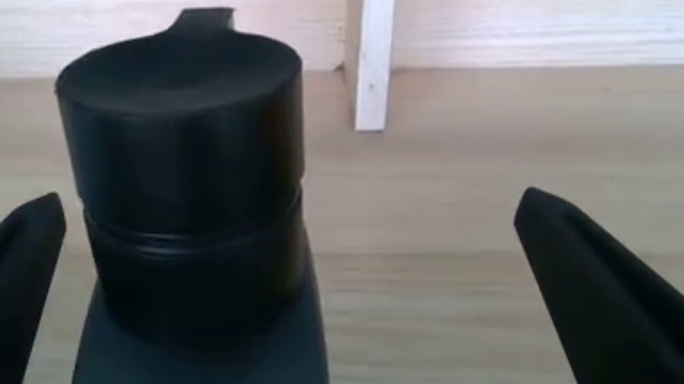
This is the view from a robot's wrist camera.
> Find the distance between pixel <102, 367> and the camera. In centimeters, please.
It's about 7.4 centimeters away.
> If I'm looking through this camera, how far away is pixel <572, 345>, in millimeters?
The camera is 106 millimeters from pixel <572, 345>.
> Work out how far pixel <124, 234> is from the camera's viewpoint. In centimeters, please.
The depth is 6.6 centimeters.
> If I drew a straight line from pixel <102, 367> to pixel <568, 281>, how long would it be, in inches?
Around 3.1 inches.
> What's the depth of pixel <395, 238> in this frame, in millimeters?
The camera is 267 millimeters from pixel <395, 238>.
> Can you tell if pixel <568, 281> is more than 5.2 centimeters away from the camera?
yes
